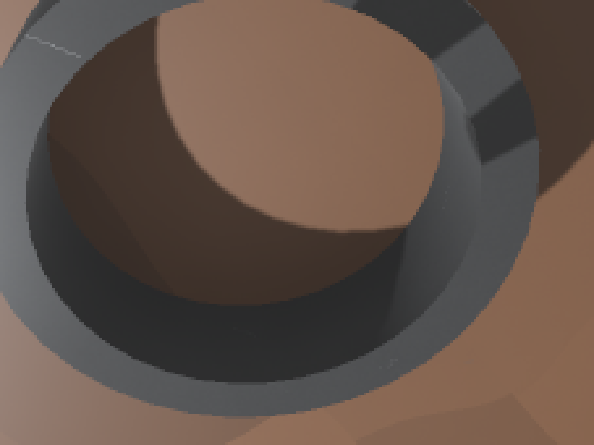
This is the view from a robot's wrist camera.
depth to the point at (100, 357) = 14.9 cm
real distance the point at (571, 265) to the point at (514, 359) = 2.7 cm
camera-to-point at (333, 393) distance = 16.0 cm
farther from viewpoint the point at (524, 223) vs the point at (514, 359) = the point at (514, 359)
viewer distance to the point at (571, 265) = 18.0 cm
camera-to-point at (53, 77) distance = 11.8 cm
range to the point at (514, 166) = 13.6 cm
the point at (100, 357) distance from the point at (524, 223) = 7.9 cm
